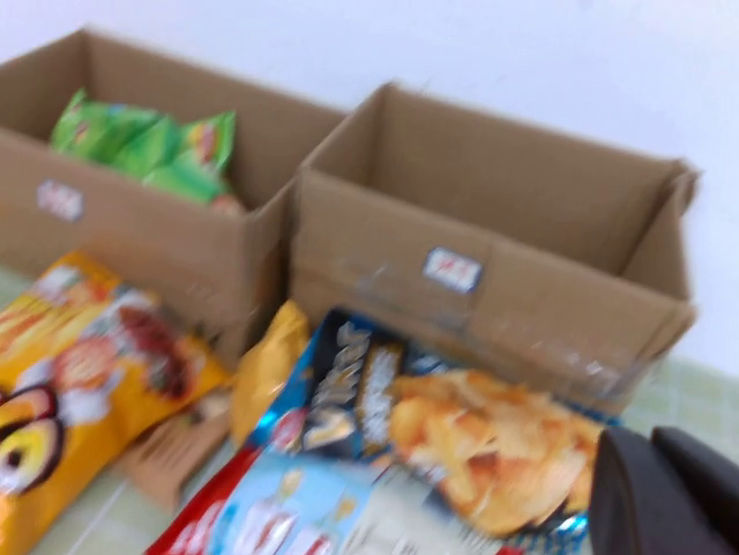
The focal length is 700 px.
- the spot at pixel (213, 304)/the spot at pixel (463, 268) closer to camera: The spot at pixel (463, 268).
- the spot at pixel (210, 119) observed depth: 71.5 centimetres.
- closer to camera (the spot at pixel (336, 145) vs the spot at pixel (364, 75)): The spot at pixel (336, 145).
